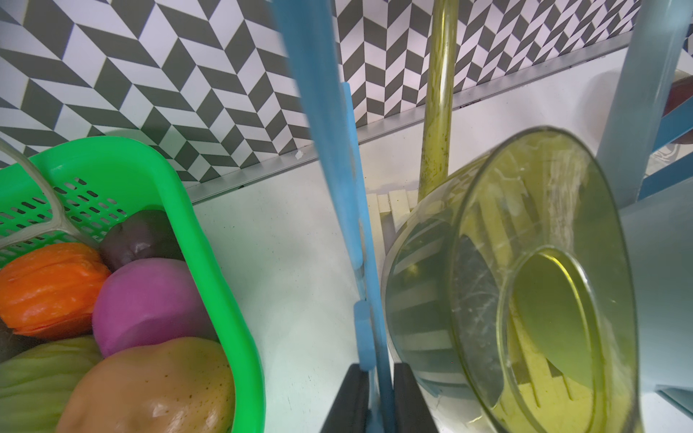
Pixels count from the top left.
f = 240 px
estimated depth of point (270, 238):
27.1 cm
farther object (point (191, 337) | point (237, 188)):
point (237, 188)
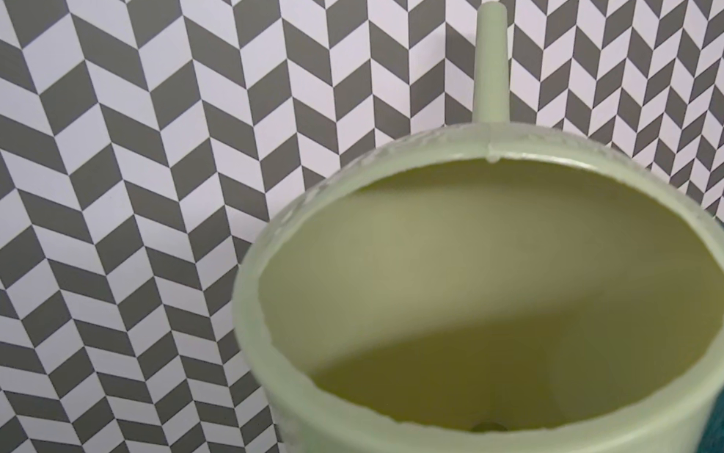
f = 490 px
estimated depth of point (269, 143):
32.9 cm
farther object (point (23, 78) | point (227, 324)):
point (227, 324)
